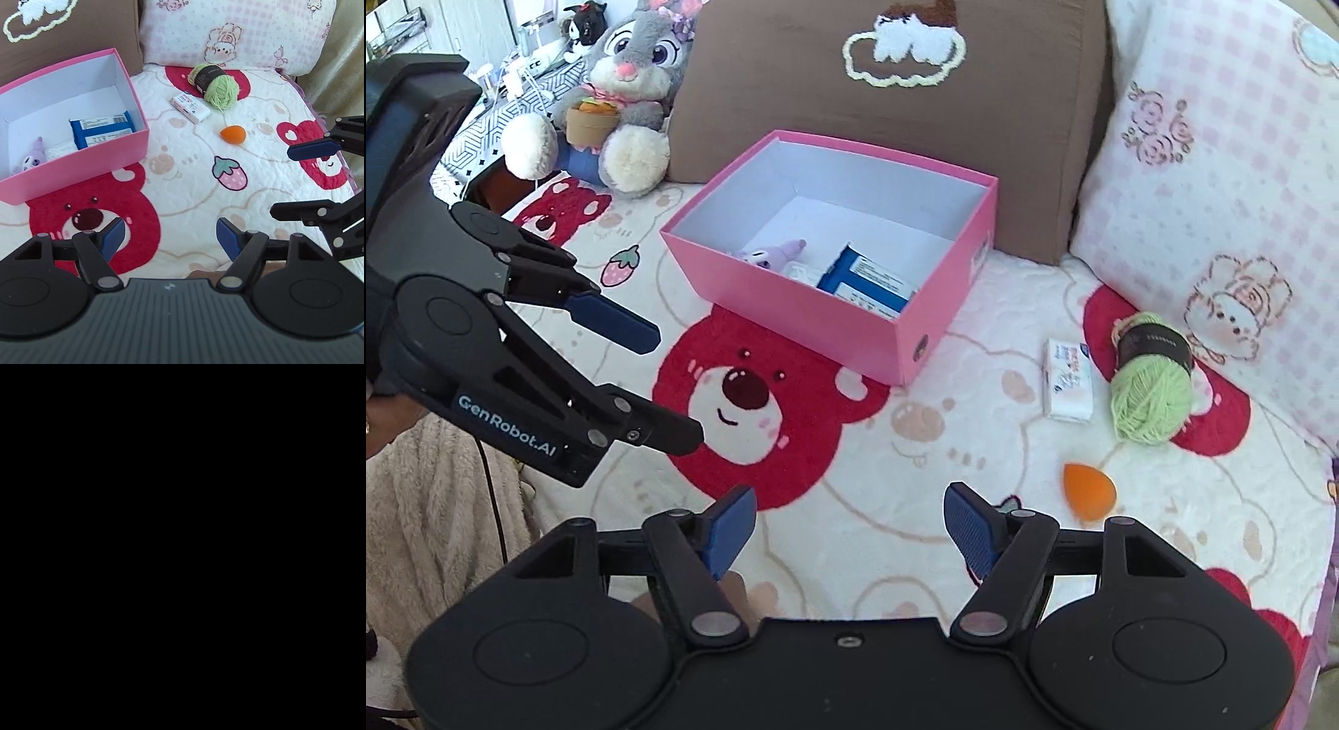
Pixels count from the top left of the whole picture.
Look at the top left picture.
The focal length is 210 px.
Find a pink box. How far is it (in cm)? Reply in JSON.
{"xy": [65, 179], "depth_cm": 31.8}
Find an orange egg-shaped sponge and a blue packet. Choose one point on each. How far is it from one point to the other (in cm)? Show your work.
Orange egg-shaped sponge: at (233, 134), depth ≈ 40.3 cm
Blue packet: at (101, 131), depth ≈ 35.3 cm
Offset across the image ≈ 24.8 cm
Depth offset = 40.3 − 35.3 = 5.0 cm
Distance = √(offset across the image² + depth offset²) = √(24.8² + 5.0²) = 25.3 cm
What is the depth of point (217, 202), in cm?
36.9
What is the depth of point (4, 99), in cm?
30.5
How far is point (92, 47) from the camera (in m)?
0.335
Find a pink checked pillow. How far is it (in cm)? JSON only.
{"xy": [237, 30], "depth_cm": 41.3}
